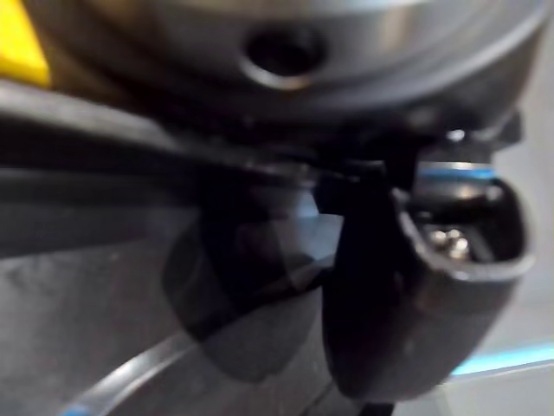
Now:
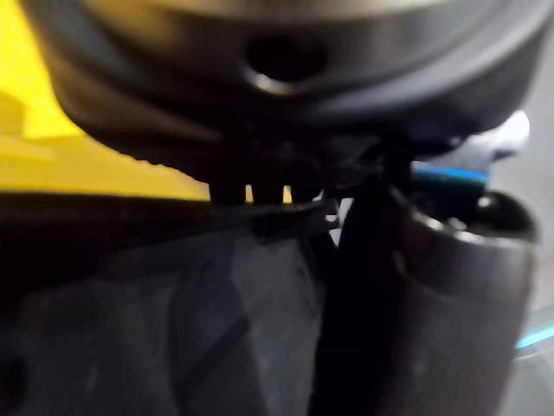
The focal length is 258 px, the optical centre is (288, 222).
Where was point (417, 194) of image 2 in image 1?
on the gripper
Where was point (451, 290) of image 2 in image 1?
on the gripper
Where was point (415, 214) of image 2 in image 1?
on the gripper
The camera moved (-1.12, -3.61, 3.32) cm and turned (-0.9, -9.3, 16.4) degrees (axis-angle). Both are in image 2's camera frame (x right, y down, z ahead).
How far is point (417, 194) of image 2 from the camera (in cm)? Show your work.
Match in image 1: it moves with the camera, so can't triangulate
Depth by eye ≈ 5.2 cm
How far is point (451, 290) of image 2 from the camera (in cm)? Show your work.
Match in image 1: it moves with the camera, so can't triangulate
Depth by eye ≈ 4.4 cm
